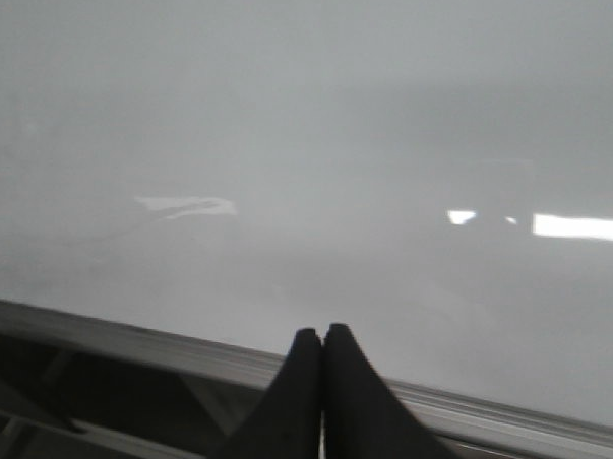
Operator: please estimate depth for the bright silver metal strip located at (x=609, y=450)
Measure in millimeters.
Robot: ~211 millimetres
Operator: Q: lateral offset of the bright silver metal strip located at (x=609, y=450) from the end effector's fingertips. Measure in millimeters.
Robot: right by 120 millimetres
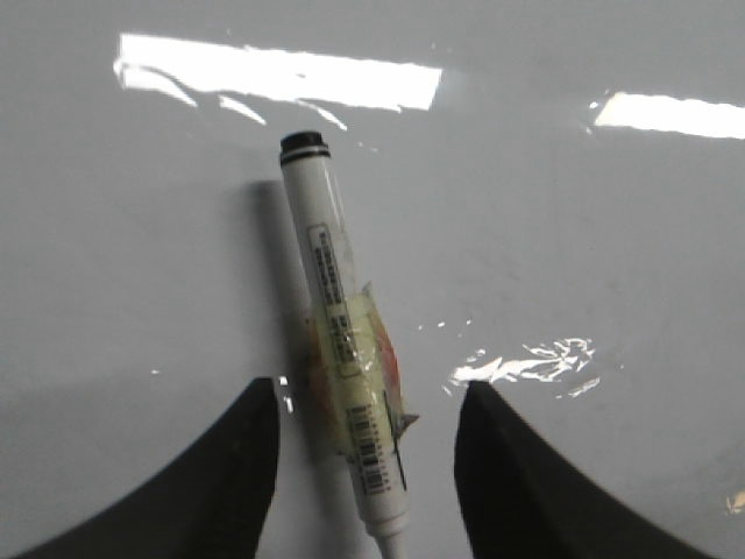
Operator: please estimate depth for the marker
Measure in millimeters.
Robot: ~167 millimetres
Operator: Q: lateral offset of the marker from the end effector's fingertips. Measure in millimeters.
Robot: left by 5 millimetres
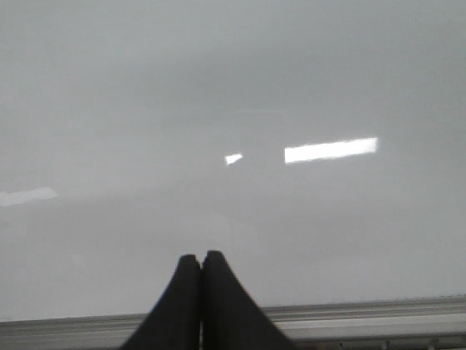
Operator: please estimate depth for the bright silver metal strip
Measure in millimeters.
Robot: ~214 millimetres
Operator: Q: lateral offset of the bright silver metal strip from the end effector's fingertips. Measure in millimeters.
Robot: right by 123 millimetres
